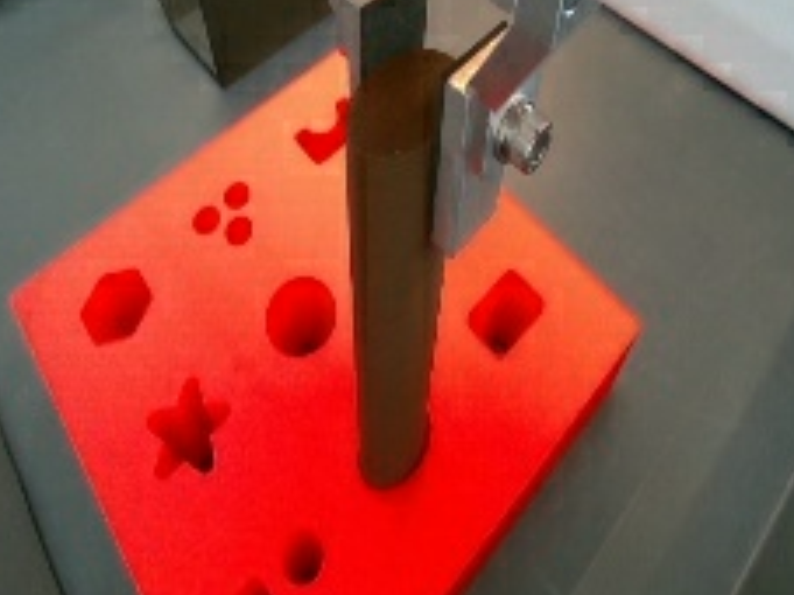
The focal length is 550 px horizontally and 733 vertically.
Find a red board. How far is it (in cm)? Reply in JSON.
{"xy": [194, 348], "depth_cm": 26.3}
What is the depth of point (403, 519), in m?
0.226
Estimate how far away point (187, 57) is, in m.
0.442
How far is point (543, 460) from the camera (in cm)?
23.7
